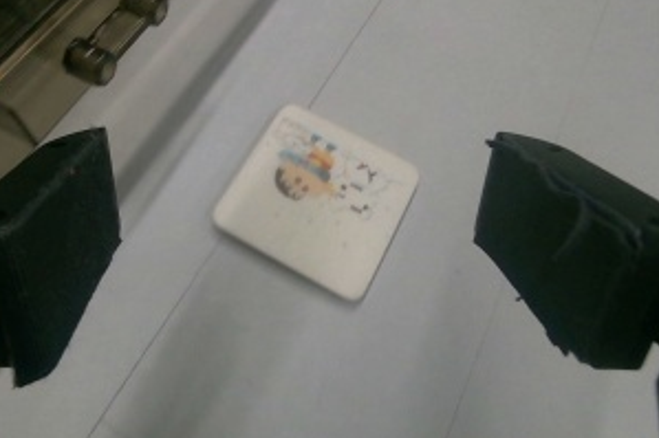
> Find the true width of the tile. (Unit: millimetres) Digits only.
57
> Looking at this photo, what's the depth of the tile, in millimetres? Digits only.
167
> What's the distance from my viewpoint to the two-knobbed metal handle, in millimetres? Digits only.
132
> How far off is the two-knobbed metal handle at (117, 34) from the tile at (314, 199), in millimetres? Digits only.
81
